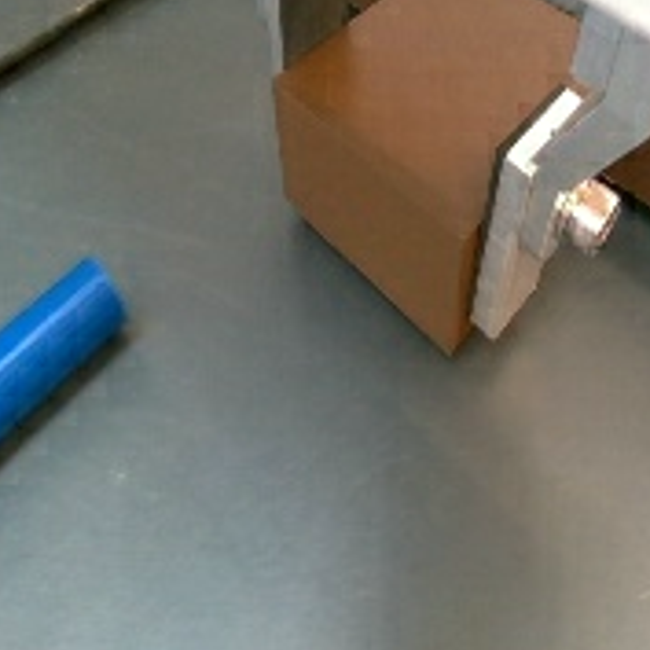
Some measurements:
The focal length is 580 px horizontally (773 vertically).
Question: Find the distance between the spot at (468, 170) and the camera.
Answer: about 5.4 inches

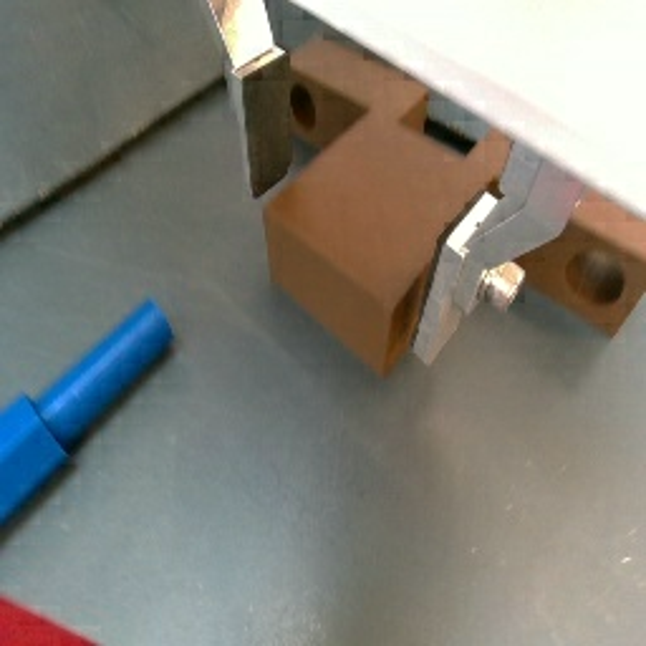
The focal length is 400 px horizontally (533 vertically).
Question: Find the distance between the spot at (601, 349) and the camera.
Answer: about 5.9 inches

